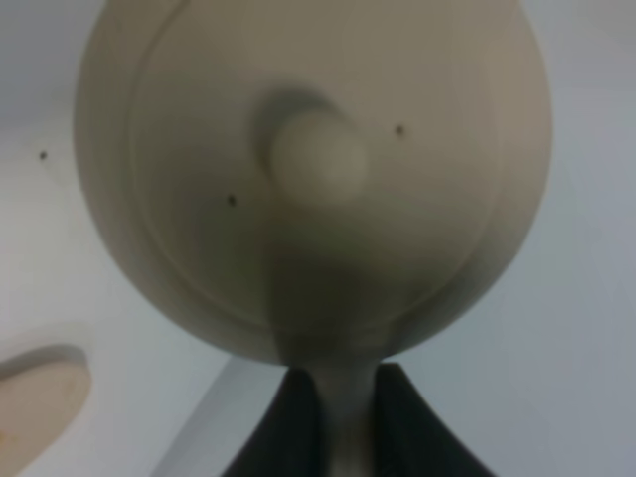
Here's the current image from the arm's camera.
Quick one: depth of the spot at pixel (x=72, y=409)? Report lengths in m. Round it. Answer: Estimated at 0.33 metres.
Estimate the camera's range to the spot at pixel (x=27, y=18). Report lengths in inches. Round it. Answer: About 7 inches.
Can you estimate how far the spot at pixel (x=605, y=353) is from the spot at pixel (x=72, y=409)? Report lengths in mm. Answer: ~373 millimetres
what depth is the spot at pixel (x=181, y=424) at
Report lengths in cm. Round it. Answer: Estimated at 57 centimetres.
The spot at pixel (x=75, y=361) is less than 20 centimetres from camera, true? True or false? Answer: false
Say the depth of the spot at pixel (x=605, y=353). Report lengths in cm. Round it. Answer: The spot at pixel (x=605, y=353) sits about 46 centimetres away.
